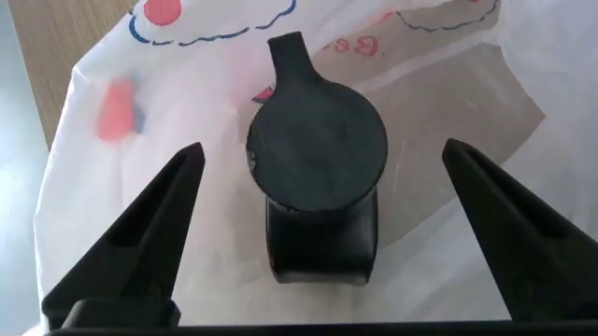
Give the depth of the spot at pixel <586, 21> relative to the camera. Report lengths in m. 0.138 metres
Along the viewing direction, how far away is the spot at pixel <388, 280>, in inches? 5.8 inches
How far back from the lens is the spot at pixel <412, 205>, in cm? 16.4 centimetres
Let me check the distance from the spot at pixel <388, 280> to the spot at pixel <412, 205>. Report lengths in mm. 42 millimetres
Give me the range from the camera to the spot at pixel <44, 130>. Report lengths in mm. 218 millimetres
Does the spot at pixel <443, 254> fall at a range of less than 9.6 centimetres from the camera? no
